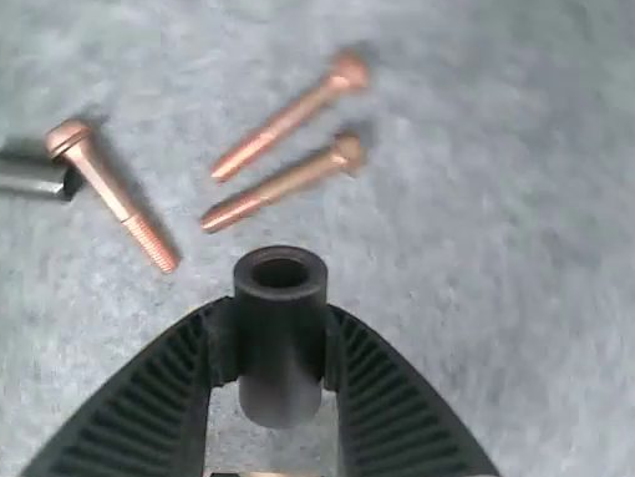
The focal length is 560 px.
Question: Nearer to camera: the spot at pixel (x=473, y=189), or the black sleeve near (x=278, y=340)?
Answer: the black sleeve near (x=278, y=340)

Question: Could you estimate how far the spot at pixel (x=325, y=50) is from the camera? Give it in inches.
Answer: approximately 9.0 in

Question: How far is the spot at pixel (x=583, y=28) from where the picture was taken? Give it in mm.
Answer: approximately 227 mm

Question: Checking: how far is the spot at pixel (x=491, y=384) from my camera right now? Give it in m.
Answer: approximately 0.269 m

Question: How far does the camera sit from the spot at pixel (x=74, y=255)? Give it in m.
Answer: approximately 0.250 m

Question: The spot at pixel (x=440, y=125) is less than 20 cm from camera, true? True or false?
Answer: false

